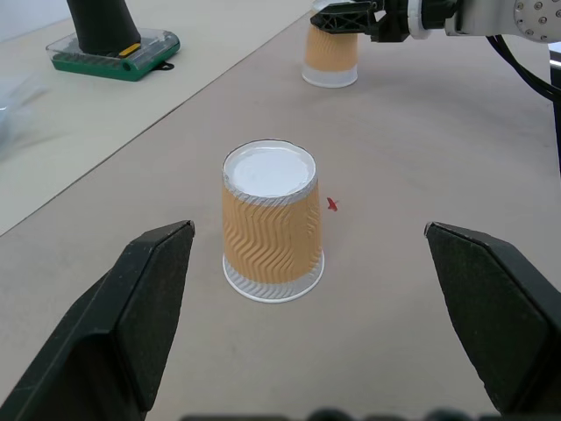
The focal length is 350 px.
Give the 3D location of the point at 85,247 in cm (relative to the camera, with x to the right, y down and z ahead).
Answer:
(-14.3, 2.6, 25.4)

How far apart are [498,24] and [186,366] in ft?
1.197

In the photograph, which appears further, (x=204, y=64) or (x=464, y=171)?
(x=204, y=64)

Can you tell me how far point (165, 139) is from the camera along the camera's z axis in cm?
34.7

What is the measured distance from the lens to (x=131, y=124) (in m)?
0.368

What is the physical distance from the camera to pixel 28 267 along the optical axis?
242 millimetres

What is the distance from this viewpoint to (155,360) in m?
0.073

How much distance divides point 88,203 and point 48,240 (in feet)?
0.139

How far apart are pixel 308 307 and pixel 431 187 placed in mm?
156

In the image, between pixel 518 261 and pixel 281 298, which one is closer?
pixel 518 261

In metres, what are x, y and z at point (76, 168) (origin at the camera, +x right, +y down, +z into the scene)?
(-0.187, -0.041, 0.317)

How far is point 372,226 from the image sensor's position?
0.860 ft

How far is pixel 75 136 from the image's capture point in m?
0.352

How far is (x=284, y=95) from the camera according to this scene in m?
0.406

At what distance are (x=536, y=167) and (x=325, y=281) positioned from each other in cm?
23.1

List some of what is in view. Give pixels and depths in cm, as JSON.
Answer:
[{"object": "tiny red fleck", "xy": [331, 204], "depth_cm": 27.9}]

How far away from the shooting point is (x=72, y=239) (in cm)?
25.9

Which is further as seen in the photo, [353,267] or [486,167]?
[486,167]
